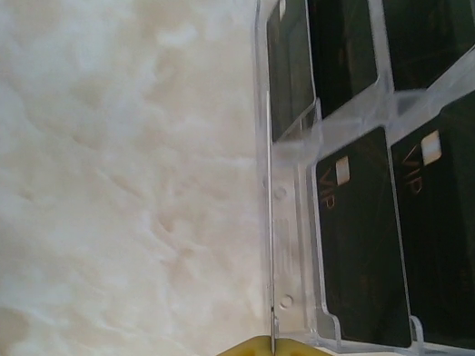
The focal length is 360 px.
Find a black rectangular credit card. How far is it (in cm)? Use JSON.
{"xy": [359, 232], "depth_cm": 15.1}
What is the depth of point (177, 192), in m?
0.21
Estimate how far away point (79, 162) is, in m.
0.21
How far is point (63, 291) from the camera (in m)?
0.20
